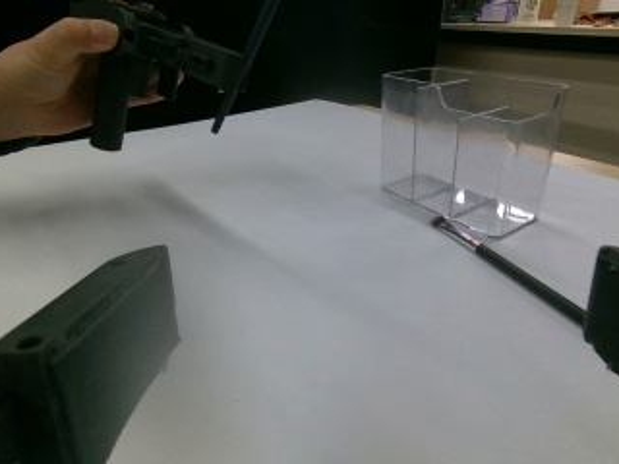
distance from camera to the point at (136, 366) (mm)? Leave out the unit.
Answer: 68
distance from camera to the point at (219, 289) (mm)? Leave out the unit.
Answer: 258
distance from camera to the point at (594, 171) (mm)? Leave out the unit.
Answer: 445
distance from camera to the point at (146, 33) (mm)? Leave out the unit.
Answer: 276
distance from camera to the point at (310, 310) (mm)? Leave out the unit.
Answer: 235
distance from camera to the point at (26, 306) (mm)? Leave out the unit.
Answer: 256
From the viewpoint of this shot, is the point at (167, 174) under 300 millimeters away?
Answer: no
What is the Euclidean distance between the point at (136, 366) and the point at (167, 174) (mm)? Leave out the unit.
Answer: 397
